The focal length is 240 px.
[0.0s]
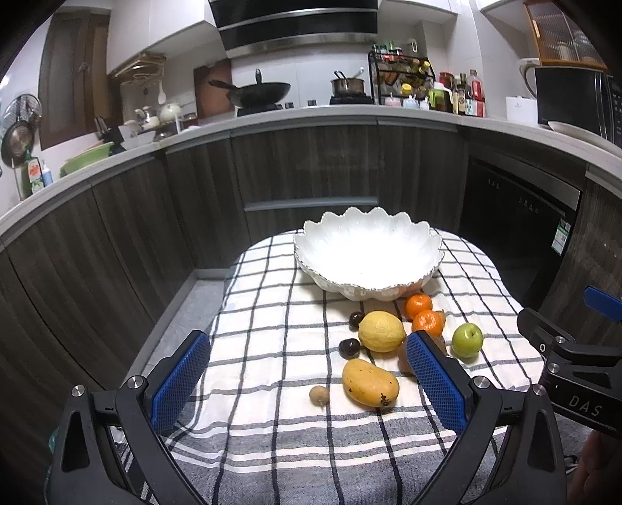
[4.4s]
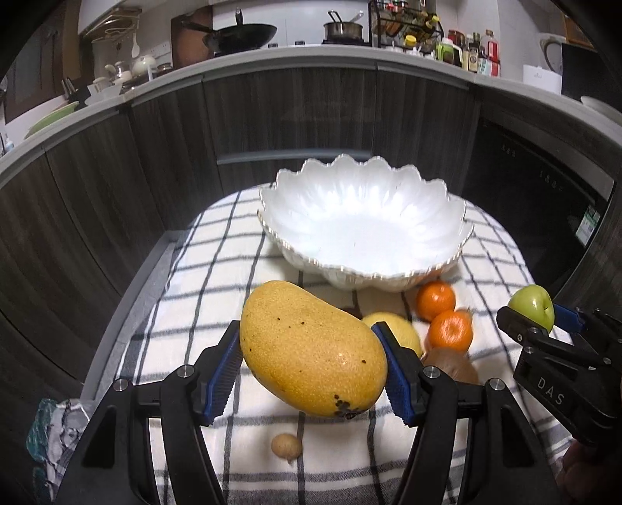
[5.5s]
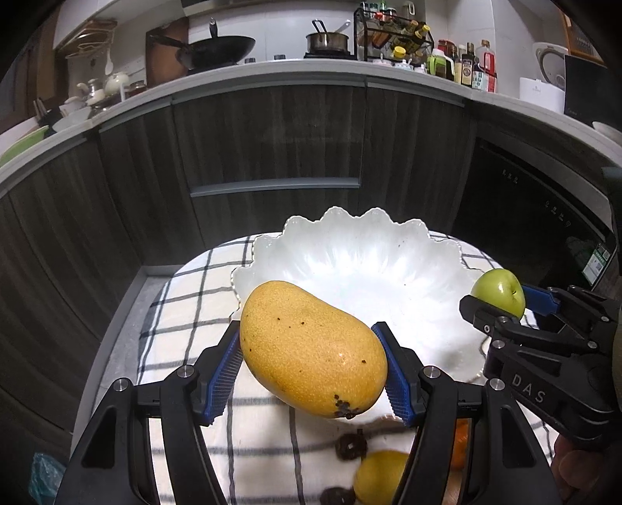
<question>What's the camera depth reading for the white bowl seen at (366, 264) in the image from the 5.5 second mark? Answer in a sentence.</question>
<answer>The white bowl seen at (366, 264) in the image from the 5.5 second mark sits 33.8 cm from the camera.</answer>
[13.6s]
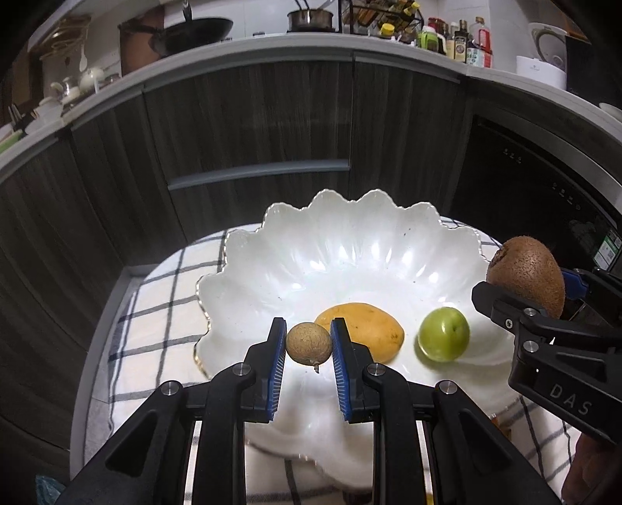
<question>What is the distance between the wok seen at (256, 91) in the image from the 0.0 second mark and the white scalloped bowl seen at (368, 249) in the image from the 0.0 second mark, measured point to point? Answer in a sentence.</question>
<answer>The direct distance between the wok seen at (256, 91) in the image from the 0.0 second mark and the white scalloped bowl seen at (368, 249) in the image from the 0.0 second mark works out to 91.9 cm.</answer>
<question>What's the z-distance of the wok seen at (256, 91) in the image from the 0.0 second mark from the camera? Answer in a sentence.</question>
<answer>The wok seen at (256, 91) in the image from the 0.0 second mark has a depth from the camera of 87.5 cm.</answer>
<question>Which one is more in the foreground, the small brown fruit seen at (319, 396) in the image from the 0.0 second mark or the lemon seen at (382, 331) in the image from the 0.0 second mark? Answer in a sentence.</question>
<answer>From the camera's viewpoint, the closer of the small brown fruit seen at (319, 396) in the image from the 0.0 second mark and the lemon seen at (382, 331) in the image from the 0.0 second mark is the small brown fruit.</answer>
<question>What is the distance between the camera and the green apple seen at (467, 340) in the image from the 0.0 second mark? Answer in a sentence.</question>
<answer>The z-distance from the camera to the green apple seen at (467, 340) in the image from the 0.0 second mark is 25.0 cm.</answer>
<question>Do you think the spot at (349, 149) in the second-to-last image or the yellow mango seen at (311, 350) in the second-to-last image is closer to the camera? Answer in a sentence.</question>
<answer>Depth-wise, of the spot at (349, 149) in the second-to-last image and the yellow mango seen at (311, 350) in the second-to-last image, the nearer is the yellow mango seen at (311, 350) in the second-to-last image.</answer>
